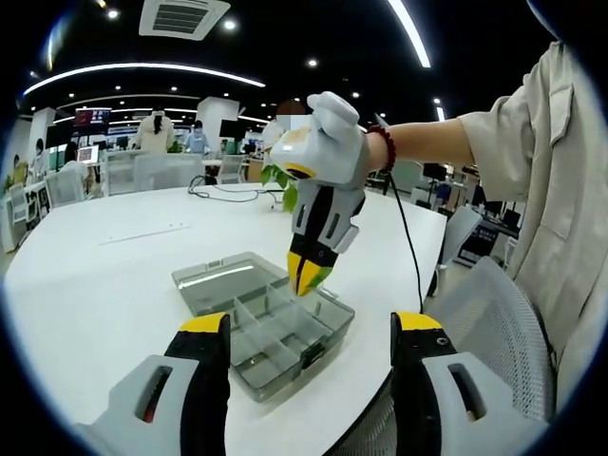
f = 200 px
<question>If I'm looking through this camera, how far away is the spot at pixel (221, 250)? Give it in metres.</question>
<answer>0.421</answer>
<question>Now determine: the spot at pixel (366, 383) or the spot at pixel (270, 280), which is farther from the camera?</question>
<answer>spot at pixel (270, 280)</answer>
<question>I want to know how far the spot at pixel (277, 208) is from the camera. Give it in metres.</question>
<answer>0.808</answer>
<question>Estimate the true distance between the spot at pixel (351, 194) and the spot at pixel (221, 250). Give it in metres.</question>
<answer>0.344</answer>
<question>How far do you reckon the spot at pixel (366, 383) is from the spot at pixel (337, 240)? Give it in metres.</question>
<answer>0.176</answer>
<question>how far away is the spot at pixel (337, 240) from the camera in this shot
Give it in metres.</question>
<answer>0.191</answer>
<question>Kindly provide the distance between the spot at pixel (287, 383) and the spot at pixel (277, 208). Give it in metres.</question>
<answer>0.696</answer>
<question>Estimate how far from the lens the spot at pixel (351, 194) is. Give it in metres.</question>
<answer>0.186</answer>
